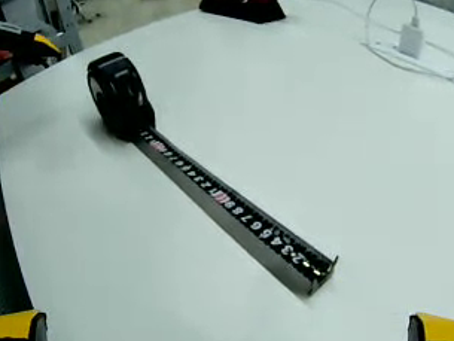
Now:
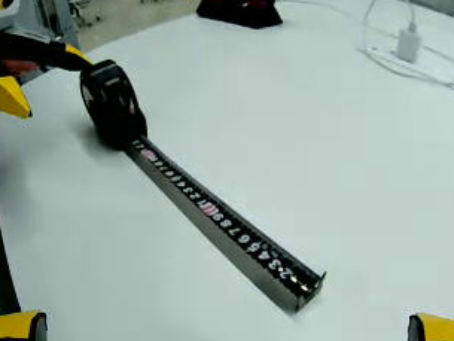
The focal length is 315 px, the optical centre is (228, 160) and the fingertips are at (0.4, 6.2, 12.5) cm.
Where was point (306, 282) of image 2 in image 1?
[318, 266]
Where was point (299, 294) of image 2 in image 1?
[313, 278]
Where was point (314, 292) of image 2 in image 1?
[327, 276]
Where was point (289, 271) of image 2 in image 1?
[302, 256]
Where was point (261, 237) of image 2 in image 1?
[273, 223]
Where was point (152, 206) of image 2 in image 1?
[161, 195]
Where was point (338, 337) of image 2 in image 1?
[350, 321]
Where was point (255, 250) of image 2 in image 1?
[267, 236]
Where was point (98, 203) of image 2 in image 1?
[108, 193]
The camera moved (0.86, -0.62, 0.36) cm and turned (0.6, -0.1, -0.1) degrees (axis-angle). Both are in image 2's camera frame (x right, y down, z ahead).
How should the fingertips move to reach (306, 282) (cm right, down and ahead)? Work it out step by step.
In image 1: (318, 266)
Lens distortion: significant, but it mostly cancels in the depth
Corrected for the turn = (318, 266) rotated by (-0.6, 0.1, 0.1) degrees = (319, 270)
Disparity in x = 319 - 306 = 13 px
Pixels from centre = 319 - 228 = 91 px
Depth = (focal length × move right - pixels from centre × move ahead) / disparity = (315 × 0.86 - 91 × 0.36) / 13 = (270.9 - 32.76) / 13 = 238.14 / 13 = 18.3 cm
Right of the camera ≈ 4.9 cm
Down from the camera ≈ 7.6 cm
Offset = (right, down, depth) - fingertips = (4.9, 7.6, 18.3) - (0.4, 6.2, 12.5) = (4.5, 1.4, 5.8) cm
If I closed now, would that point be between the fingertips? no
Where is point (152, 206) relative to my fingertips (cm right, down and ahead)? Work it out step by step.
In image 1: (161, 195)
Lens distortion: too large to triangulate
Estimated depth ≈ 25.8 cm
Right of the camera = (x - centre x) × depth / focal length = (152 - 228) × 25.8 / 315 = -6.2 cm
Down from the camera = (y - centre y) × depth / focal length = (206 - 160) × 25.8 / 315 = 3.8 cm
Offset = (right, down, depth) - fingertips = (-6.2, 3.8, 25.8) - (0.4, 6.2, 12.5) = (-6.6, -2.4, 13.3) cm
If I closed now, would that point be between the fingertips? no
